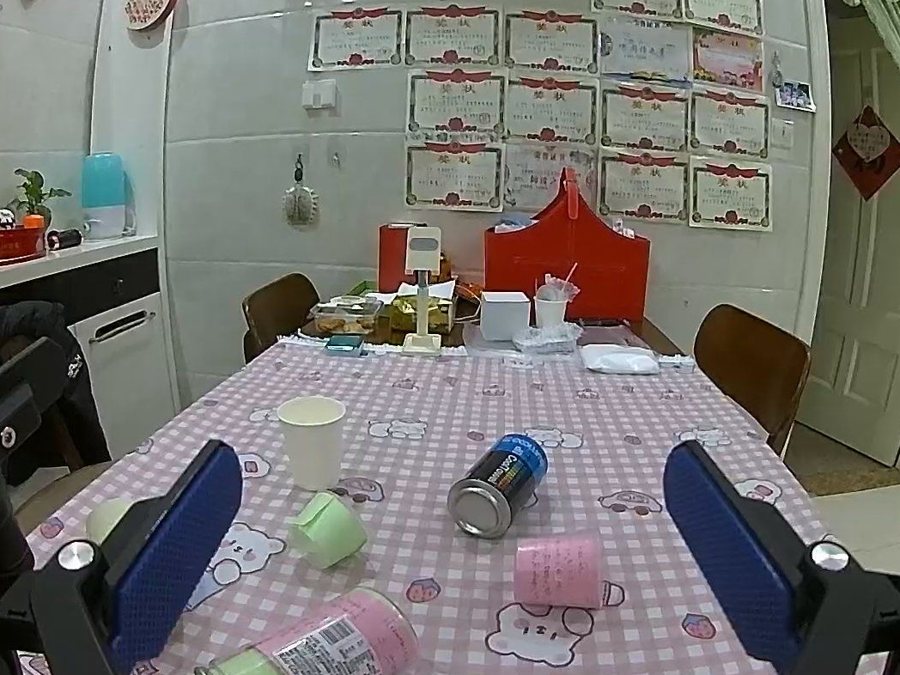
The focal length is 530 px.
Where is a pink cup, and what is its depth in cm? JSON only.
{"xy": [555, 568], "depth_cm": 35.8}
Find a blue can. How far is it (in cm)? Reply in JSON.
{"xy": [497, 486], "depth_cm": 45.5}
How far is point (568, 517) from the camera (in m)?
0.500
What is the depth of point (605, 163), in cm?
141.5
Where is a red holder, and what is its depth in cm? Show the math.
Location: (564, 234)
Edge pixels: (484, 239), (649, 246)
Size in the image = sqrt((649 - 484)^2 + (246 - 239)^2) = 165 px
Actual size: about 41.1 cm
Distance from the camera = focal length * actual size / size in the image = 530 * 41.1 / 165 = 132.0 cm
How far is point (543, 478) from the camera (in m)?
0.576
